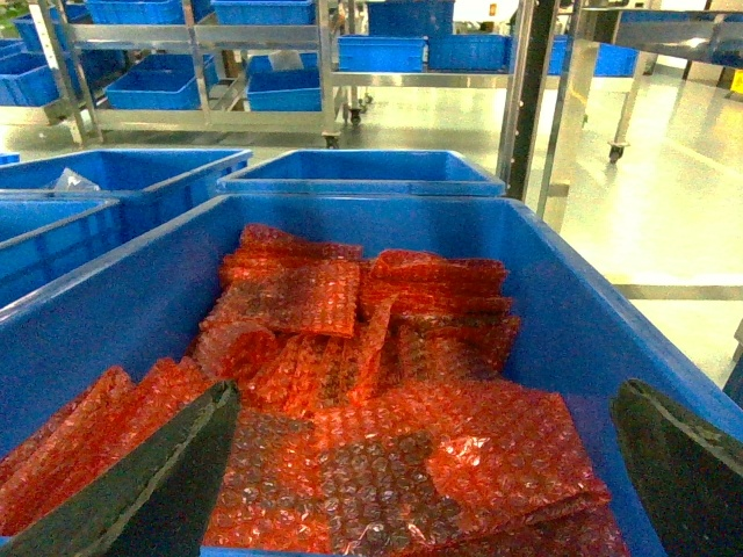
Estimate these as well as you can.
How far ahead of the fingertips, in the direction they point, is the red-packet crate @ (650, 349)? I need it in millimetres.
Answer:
98 mm.
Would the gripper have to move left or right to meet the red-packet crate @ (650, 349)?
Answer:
Right.
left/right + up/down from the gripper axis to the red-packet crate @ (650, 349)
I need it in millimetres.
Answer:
116 mm to the right, 62 mm down.
